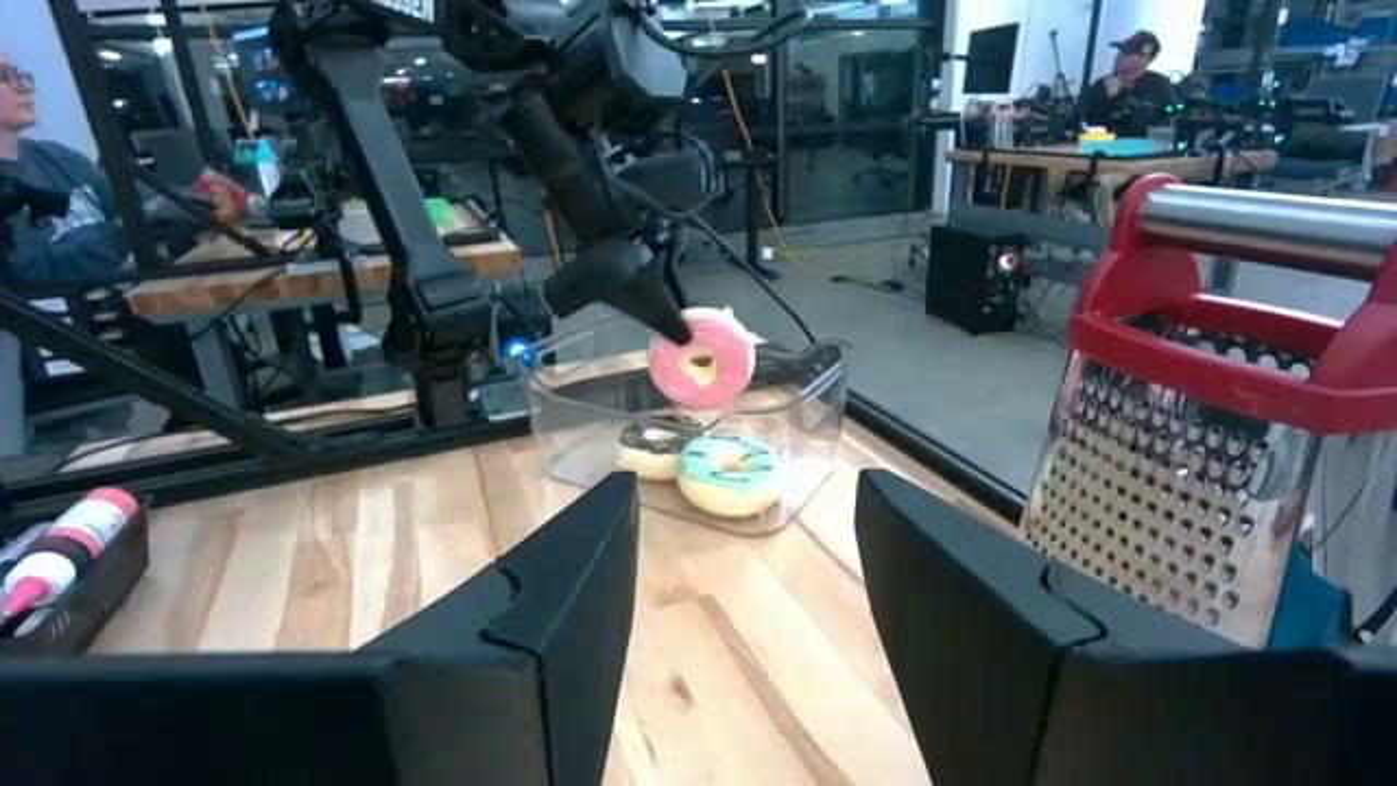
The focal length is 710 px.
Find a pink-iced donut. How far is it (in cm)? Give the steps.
Position in the image: (701, 372)
Opposite edges: (649, 358), (754, 358)
Apparent size = 754 − 649 = 105 px
True size ≈ 8.1 cm
Distance = focal length × true size ÷ apparent size = 710 × 8.1 ÷ 105 = 54.8 cm
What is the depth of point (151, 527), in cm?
56.6
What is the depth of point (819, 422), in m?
0.569
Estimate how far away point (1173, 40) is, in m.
3.726
